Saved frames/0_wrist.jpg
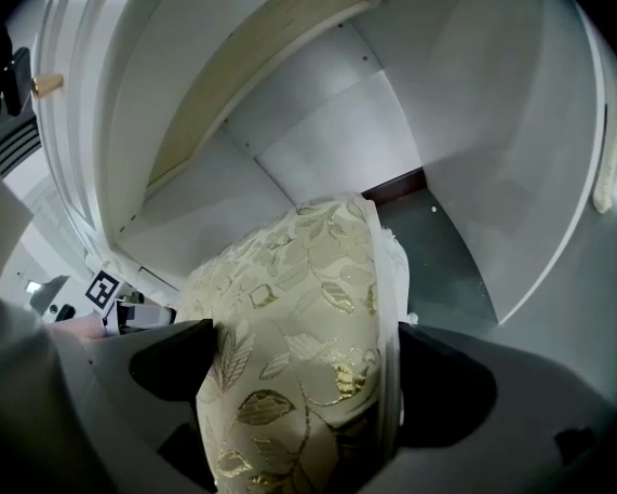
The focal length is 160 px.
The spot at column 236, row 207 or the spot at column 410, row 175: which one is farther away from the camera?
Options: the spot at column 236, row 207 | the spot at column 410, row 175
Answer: the spot at column 410, row 175
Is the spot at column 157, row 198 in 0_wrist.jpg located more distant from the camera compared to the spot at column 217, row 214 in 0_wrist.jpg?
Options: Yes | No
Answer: No
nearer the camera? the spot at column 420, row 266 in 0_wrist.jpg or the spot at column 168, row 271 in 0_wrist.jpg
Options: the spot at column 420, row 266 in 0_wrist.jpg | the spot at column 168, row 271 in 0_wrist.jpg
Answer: the spot at column 168, row 271 in 0_wrist.jpg
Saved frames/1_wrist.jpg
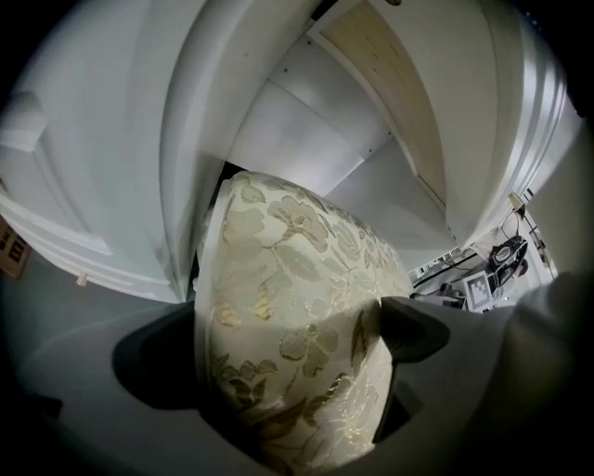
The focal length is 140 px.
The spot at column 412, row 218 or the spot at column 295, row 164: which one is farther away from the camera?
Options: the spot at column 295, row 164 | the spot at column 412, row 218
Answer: the spot at column 295, row 164
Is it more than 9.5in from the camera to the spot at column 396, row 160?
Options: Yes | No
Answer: Yes
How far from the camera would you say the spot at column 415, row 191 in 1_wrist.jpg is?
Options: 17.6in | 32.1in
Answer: 17.6in
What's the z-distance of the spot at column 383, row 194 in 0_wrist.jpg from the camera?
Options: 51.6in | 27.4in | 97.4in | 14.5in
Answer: 27.4in
